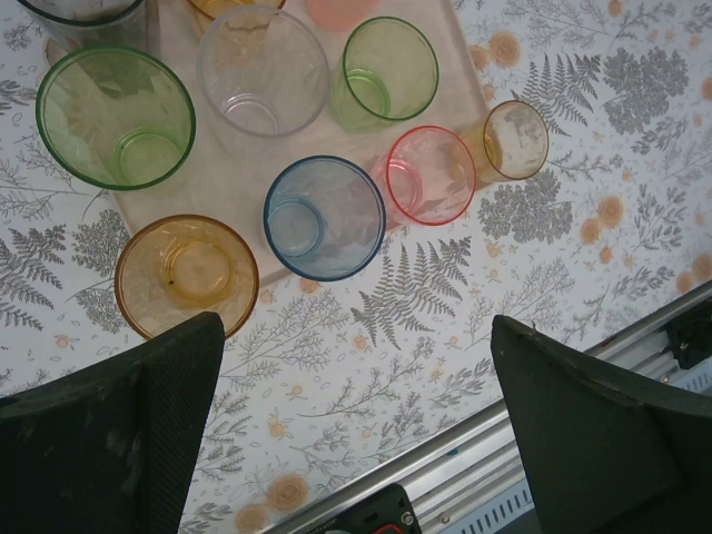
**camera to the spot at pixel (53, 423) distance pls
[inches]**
That's 2.6 inches.

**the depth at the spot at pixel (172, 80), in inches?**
10.1 inches, roughly.

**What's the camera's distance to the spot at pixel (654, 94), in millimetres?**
The camera is 557 millimetres from the spot at pixel (654, 94).

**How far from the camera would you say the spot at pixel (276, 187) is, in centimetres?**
Its depth is about 28.4 centimetres.

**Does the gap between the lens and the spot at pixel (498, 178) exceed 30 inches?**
No

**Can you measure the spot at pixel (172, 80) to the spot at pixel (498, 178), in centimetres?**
About 29.1 centimetres apart.

